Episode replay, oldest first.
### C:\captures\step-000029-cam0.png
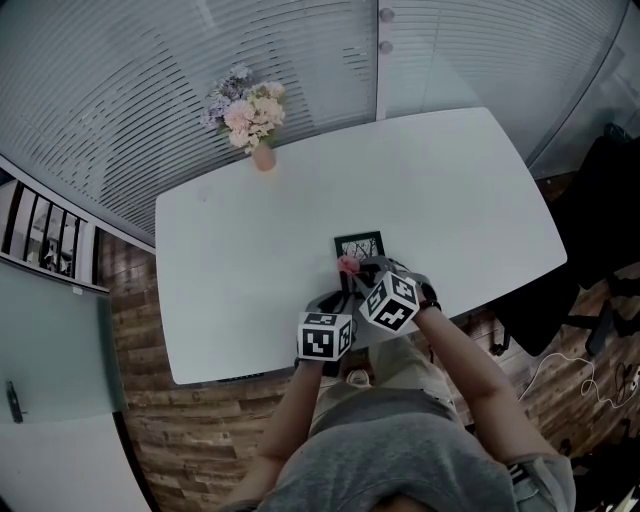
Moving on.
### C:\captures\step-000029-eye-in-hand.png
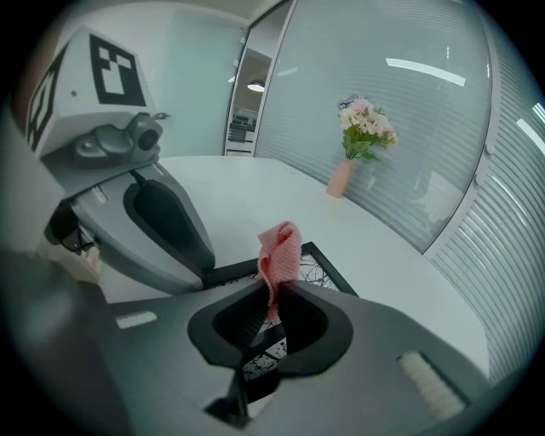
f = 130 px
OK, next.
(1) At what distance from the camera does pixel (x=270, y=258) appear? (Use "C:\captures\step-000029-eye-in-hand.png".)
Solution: 105 millimeters
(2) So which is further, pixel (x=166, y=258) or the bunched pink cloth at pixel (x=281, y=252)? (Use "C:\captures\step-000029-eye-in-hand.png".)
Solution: the bunched pink cloth at pixel (x=281, y=252)
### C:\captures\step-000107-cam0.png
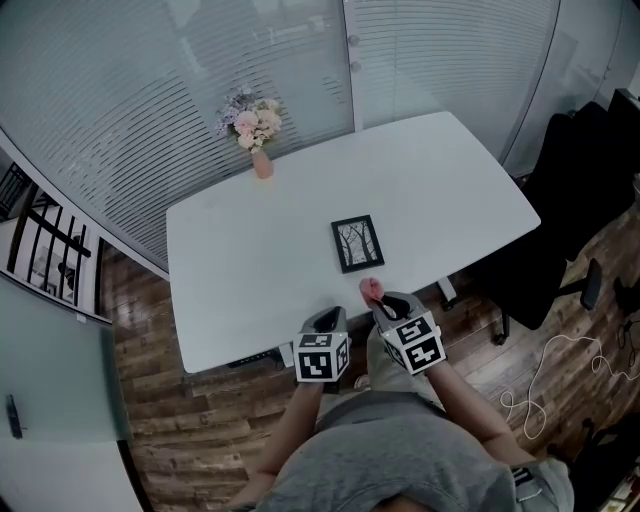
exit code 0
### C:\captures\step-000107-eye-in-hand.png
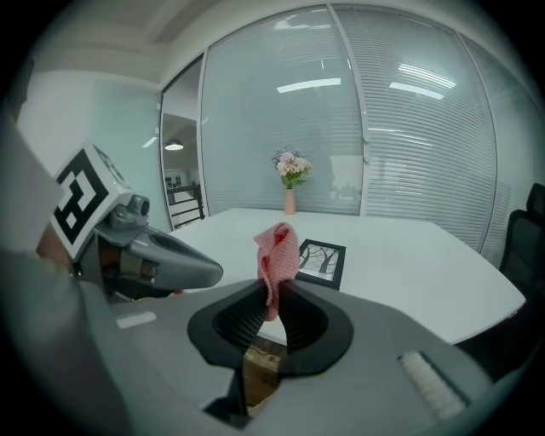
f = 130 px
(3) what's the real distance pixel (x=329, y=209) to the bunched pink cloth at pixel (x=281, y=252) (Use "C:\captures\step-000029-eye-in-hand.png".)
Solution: 257 millimeters
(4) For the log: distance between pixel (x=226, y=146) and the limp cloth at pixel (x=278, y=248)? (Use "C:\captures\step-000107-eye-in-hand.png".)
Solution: 906 millimeters
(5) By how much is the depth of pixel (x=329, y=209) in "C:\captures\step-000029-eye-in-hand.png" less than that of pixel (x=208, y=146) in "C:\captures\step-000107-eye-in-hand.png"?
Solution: 530 millimeters
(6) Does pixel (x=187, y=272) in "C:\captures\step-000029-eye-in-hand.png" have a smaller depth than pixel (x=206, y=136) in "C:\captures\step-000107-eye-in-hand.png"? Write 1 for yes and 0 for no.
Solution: 1
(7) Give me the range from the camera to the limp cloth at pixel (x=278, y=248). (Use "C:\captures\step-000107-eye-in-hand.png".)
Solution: 107 millimeters
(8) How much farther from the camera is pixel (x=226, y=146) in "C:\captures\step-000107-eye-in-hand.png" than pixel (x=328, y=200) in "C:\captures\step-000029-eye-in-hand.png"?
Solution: 422 millimeters
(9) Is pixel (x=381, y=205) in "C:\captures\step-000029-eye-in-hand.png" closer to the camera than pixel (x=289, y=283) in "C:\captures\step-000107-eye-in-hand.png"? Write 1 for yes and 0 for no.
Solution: 0
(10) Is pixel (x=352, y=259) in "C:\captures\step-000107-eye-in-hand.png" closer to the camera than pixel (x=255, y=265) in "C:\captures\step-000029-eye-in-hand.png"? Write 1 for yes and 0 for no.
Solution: 0
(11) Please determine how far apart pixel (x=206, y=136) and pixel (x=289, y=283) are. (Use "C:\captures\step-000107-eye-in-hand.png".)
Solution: 1122 millimeters
